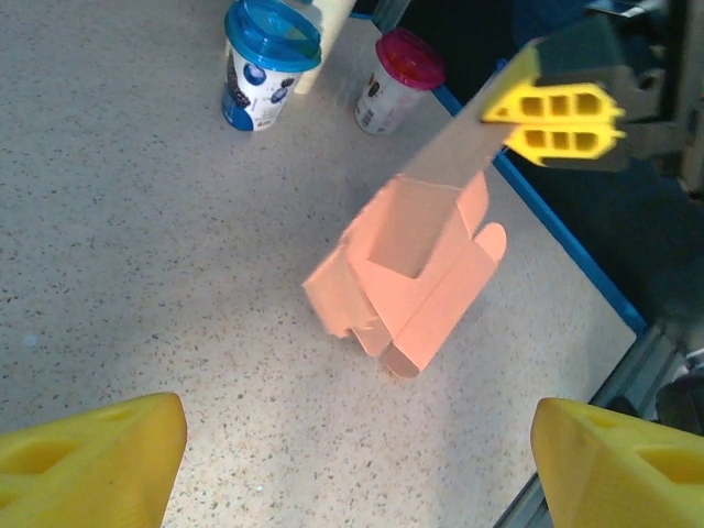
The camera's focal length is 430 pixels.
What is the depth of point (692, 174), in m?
0.194
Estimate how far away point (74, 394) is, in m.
0.263
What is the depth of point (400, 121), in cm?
57.2
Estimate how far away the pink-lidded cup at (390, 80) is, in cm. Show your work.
Actual span ≈ 12.4 cm
Edges: (355, 115), (427, 45)
Apparent span = sqrt((427 - 355)^2 + (115 - 45)^2) = 100 px
Distance from the camera = focal length * actual span / apparent span = 430 * 12.4 / 100 = 53.3 cm
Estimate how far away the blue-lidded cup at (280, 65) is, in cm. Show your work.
Actual span ≈ 8.6 cm
Edges: (226, 64), (314, 67)
Apparent span = sqrt((314 - 226)^2 + (67 - 64)^2) = 88 px
Distance from the camera = focal length * actual span / apparent span = 430 * 8.6 / 88 = 42.0 cm
